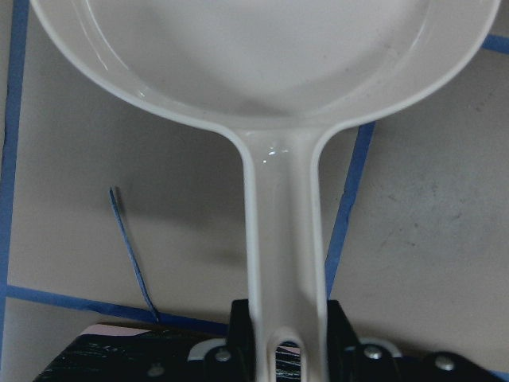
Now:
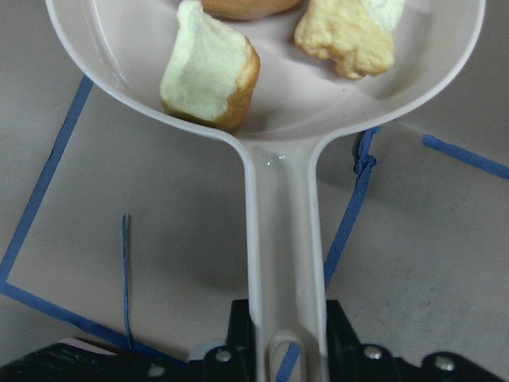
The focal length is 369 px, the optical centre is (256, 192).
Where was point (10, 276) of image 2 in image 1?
[10, 278]
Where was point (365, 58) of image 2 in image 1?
out of view
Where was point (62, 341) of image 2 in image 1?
[87, 332]
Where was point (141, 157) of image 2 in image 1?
[111, 119]
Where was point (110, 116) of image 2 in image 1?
[59, 76]
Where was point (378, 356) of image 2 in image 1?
on the gripper
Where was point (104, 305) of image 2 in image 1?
[118, 286]
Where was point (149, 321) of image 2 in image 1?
[170, 291]
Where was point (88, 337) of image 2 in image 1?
[111, 319]
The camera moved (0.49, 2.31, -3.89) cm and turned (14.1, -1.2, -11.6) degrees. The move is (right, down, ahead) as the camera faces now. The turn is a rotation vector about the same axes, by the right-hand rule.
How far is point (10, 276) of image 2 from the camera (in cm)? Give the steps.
Match in image 1: (10, 278)
Lens distortion: small
With the camera's turn undone = (10, 278) rotated by (-14.1, 1.2, 11.6) degrees = (-19, 323)
Shift in y = 323 - 276 = 47 px
Pixels from centre = 323 - 192 = 131 px
Depth = (focal length * move down - pixels from centre * move ahead) / shift = (369 * 2.31 - 131 * (-3.89)) / 47 = (852.39 - (-509.59)) / 47 = 1361.98 / 47 = 29.0 cm
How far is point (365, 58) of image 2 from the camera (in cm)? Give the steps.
Match in image 1: out of view, so can't triangulate
Depth by eye ~ 20.7 cm
